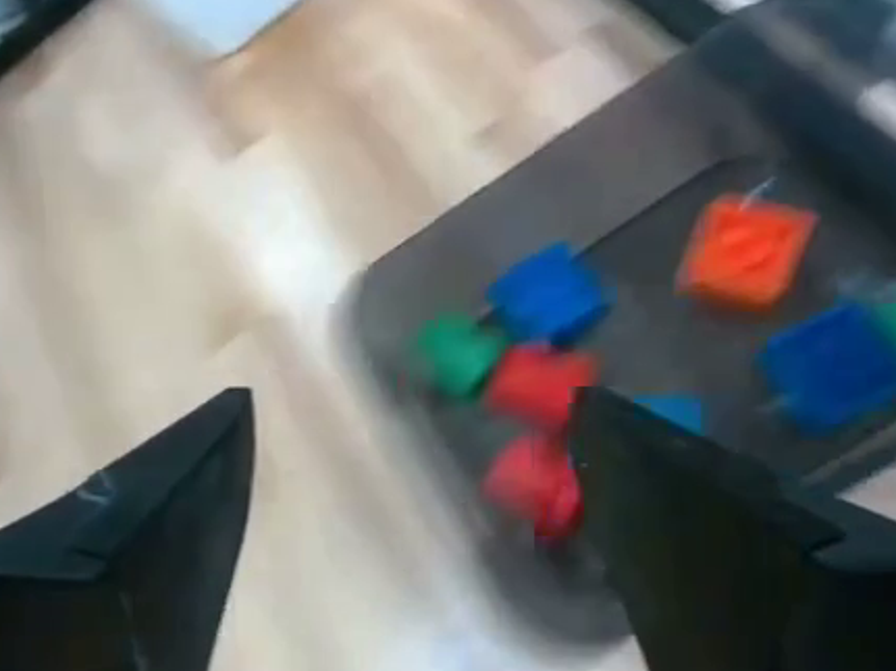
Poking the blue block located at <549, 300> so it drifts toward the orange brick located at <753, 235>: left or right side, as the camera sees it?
left

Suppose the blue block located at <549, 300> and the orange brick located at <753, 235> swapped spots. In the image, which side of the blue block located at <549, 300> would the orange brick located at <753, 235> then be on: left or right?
left

